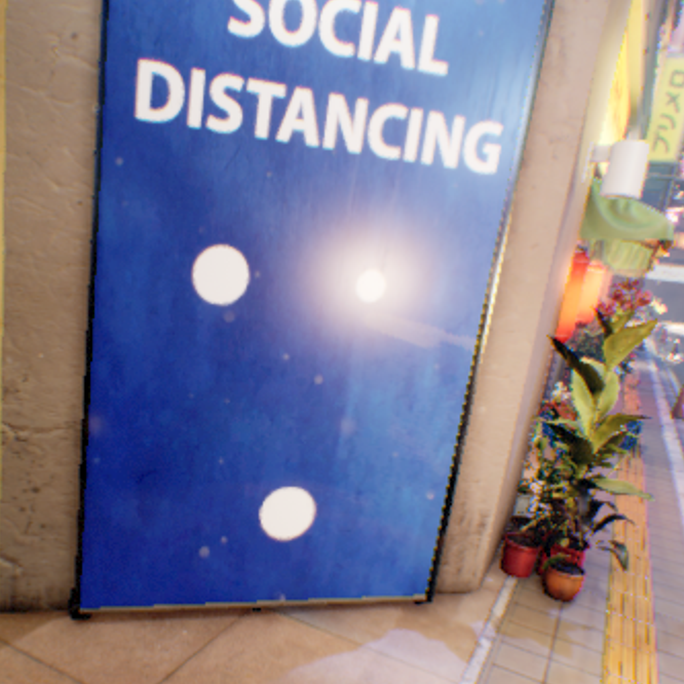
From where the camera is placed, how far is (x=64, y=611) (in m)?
4.12

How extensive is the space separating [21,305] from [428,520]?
127 inches

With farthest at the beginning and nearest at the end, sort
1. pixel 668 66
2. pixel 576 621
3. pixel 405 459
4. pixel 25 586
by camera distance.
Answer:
pixel 668 66 > pixel 576 621 > pixel 405 459 > pixel 25 586

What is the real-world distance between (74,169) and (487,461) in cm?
366

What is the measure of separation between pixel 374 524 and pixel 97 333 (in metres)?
2.40

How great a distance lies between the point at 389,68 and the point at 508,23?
826 millimetres

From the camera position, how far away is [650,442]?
12.5 meters

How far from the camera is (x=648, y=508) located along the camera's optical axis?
28.3ft

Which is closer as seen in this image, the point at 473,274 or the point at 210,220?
the point at 210,220

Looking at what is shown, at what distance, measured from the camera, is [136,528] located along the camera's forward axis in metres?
4.05

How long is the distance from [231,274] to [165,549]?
6.11 feet

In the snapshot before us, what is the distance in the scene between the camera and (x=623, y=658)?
4858 millimetres

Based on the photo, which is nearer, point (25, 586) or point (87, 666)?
point (87, 666)

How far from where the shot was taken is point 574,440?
5.69 metres

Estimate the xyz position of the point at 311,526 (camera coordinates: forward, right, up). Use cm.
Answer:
(455, -23, -133)

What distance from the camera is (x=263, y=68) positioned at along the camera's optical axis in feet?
13.0

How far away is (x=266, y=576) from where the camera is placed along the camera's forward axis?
4479 millimetres

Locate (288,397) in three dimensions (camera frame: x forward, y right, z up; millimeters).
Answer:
(4327, -374, -385)

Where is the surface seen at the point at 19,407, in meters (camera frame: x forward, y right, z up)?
(3.85, -2.03, -0.41)

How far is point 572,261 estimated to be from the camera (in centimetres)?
699

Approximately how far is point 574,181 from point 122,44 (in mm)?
3507

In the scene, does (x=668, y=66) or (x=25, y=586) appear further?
(x=668, y=66)

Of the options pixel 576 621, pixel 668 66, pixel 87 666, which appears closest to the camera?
pixel 87 666
